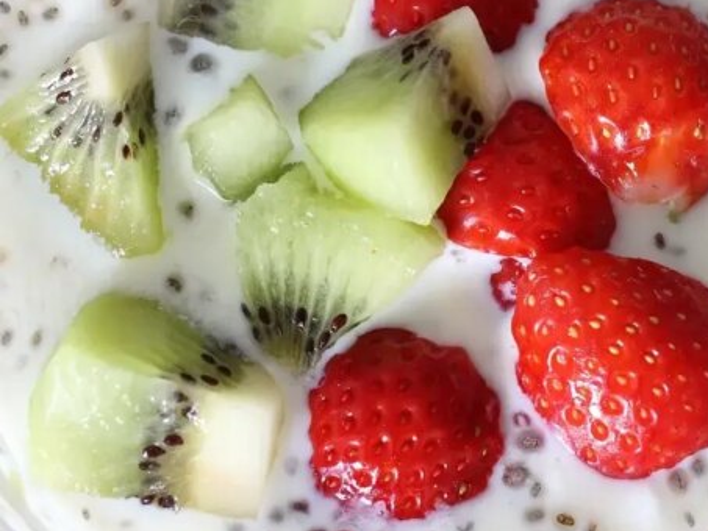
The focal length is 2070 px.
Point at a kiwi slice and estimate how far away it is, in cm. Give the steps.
Location: (153, 413)
Opposite edges: (41, 378), (272, 453)
Apparent size = sqrt((272 - 41)**2 + (453 - 378)**2) = 243 px
Actual size ~ 2.7 cm
Depth = focal length * actual size / apparent size = 2070 * 2.7 / 243 = 23.0 cm
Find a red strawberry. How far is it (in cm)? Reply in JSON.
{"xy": [627, 359], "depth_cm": 22.1}
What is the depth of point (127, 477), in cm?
23.2
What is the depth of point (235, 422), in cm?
22.9
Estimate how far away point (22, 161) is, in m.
0.241
